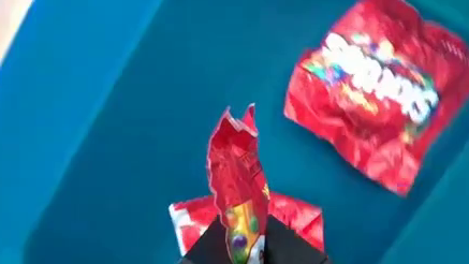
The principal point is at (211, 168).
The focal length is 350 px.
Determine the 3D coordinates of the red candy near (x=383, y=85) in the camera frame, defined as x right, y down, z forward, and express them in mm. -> 77, -37, 154
